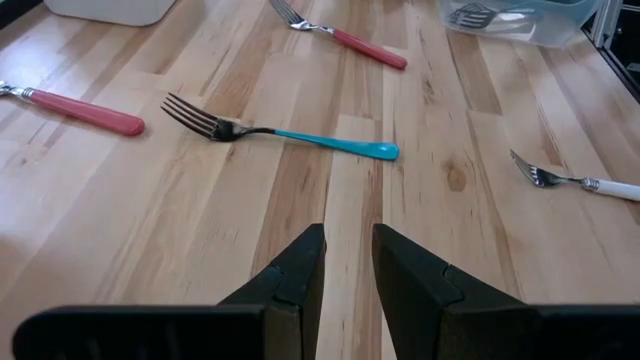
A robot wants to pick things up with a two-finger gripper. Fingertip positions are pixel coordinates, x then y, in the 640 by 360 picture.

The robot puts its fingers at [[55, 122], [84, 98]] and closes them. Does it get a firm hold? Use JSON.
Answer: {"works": true}

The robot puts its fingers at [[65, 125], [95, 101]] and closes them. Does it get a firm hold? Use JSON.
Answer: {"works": true}

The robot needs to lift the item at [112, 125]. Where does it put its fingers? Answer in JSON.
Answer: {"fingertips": [[64, 126], [95, 100]]}

